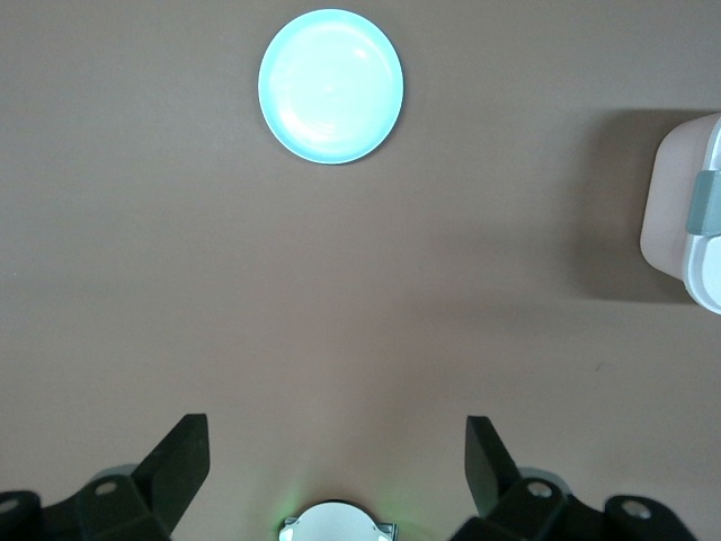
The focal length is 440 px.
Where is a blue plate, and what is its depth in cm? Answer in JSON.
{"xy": [331, 76], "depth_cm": 56.2}
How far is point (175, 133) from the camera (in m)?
0.59
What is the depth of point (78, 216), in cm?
62.4
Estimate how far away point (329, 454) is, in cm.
70.0
